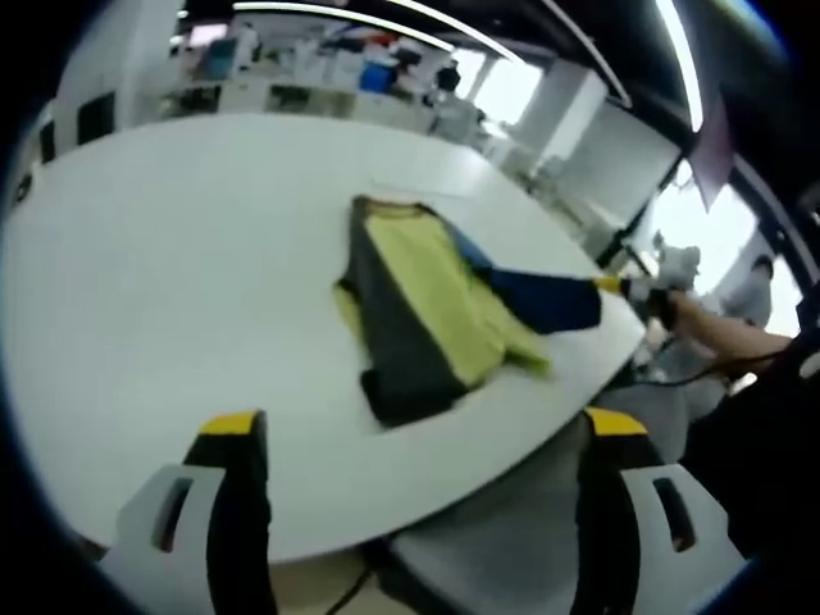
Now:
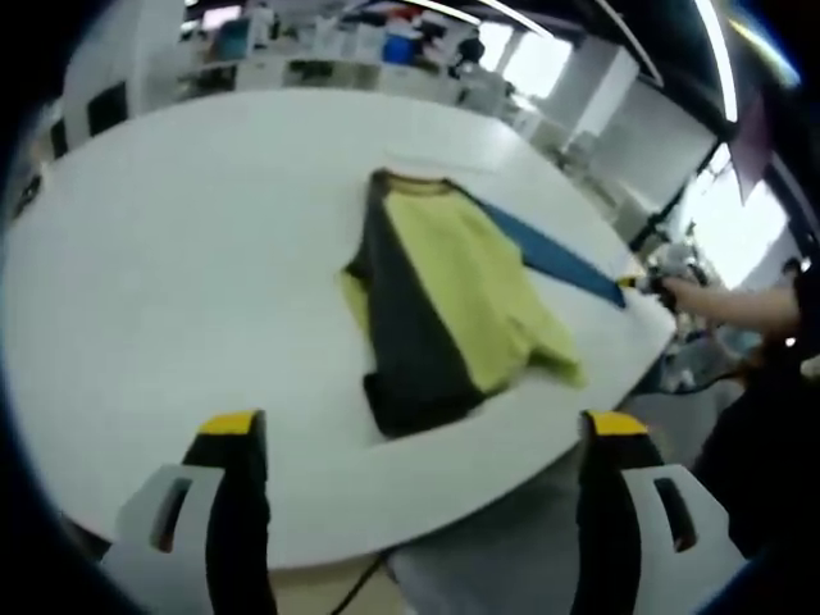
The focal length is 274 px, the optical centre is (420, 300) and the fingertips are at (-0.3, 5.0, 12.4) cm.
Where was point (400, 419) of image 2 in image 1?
[394, 411]
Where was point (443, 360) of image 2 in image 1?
[429, 359]
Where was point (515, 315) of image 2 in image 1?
[490, 320]
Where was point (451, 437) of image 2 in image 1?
[440, 427]
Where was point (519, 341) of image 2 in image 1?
[495, 342]
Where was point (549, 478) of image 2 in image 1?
[532, 465]
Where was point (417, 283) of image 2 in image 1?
[401, 295]
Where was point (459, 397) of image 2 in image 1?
[444, 392]
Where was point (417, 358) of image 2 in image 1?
[406, 357]
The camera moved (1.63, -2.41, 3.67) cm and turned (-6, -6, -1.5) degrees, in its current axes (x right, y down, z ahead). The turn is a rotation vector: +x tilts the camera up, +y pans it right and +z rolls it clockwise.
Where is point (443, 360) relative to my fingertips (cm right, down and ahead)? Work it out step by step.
Match in image 1: (429, 359)
Lens distortion: small
Without the rotation = (429, 359) rotated by (6, 6, 1.5) degrees = (456, 330)
Shift in y = 330 − 360 = -30 px
Pixels from centre = 330 − 300 = 30 px
Depth = (focal length × move down − pixels from centre × move ahead) / shift = (274 × (-2.41) − 30 × 3.67) / (-30) = (-660.34 − 110.1) / (-30) = -770.44 / (-30) = 25.7 cm
Right of the camera = (x − centre x) × depth / focal length = (443 − 420) × 25.7 / 274 = 2.2 cm
Down from the camera = (y − centre y) × depth / focal length = (360 − 300) × 25.7 / 274 = 5.6 cm
Offset = (right, down, depth) − fingertips = (2.2, 5.6, 25.7) − (-0.3, 5.0, 12.4) = (2.5, 0.6, 13.3) cm
Between the fingers? no
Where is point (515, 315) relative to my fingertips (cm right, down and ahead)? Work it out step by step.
Match in image 1: (490, 320)
Lens distortion: small
Without the rotation = (490, 320) rotated by (6, 6, 1.5) degrees = (521, 294)
Shift in y = 294 − 315 = -21 px
Pixels from centre = 294 − 300 = -6 px
Depth = (focal length × move down − pixels from centre × move ahead) / shift = (274 × (-2.41) − (-6) × 3.67) / (-21) = (-660.34 − (-22.02)) / (-21) = -638.32 / (-21) = 30.4 cm
Right of the camera ≈ 11.0 cm
Down from the camera ≈ 1.7 cm
Offset = (right, down, depth) − fingertips = (11.0, 1.7, 30.4) − (-0.3, 5.0, 12.4) = (11.3, -3.3, 18.0) cm
Between the fingers? no
